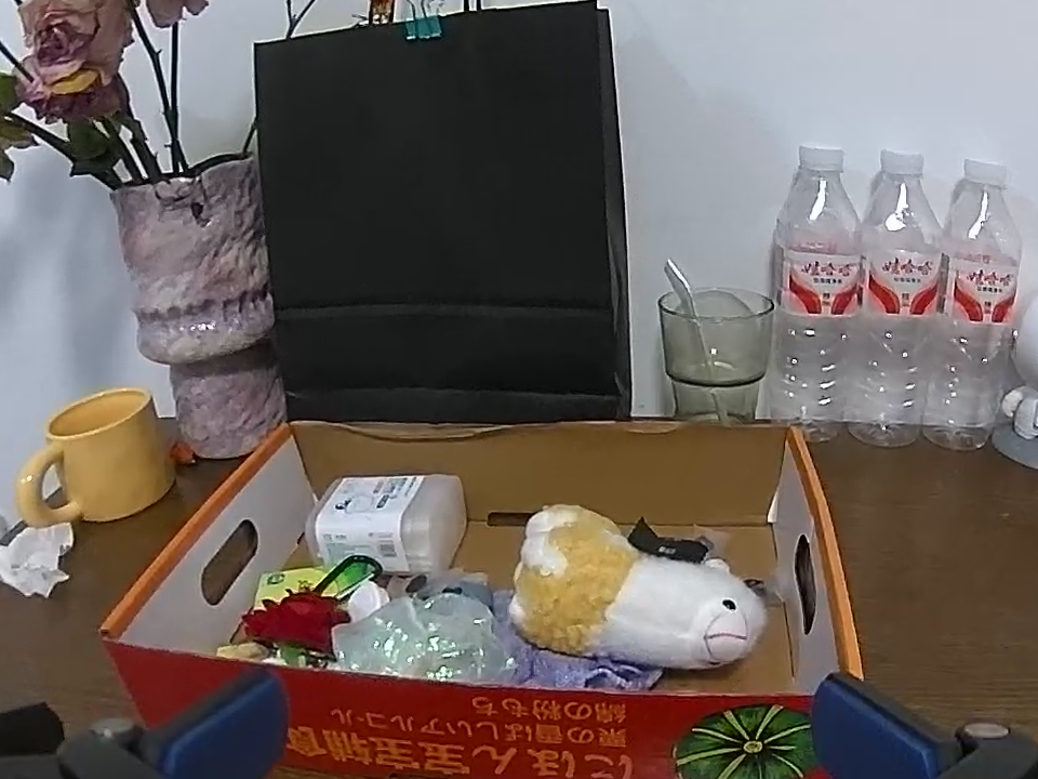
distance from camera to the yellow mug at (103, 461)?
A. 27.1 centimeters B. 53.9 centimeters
B. 53.9 centimeters
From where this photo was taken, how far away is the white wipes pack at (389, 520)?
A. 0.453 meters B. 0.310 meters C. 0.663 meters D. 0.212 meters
A. 0.453 meters
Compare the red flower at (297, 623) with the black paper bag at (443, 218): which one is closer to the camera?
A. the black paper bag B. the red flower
B. the red flower
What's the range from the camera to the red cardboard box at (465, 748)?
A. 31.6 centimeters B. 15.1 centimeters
A. 31.6 centimeters
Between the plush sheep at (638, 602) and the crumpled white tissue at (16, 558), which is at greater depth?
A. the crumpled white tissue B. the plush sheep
A. the crumpled white tissue
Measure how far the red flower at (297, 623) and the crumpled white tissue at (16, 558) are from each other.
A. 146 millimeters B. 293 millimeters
B. 293 millimeters
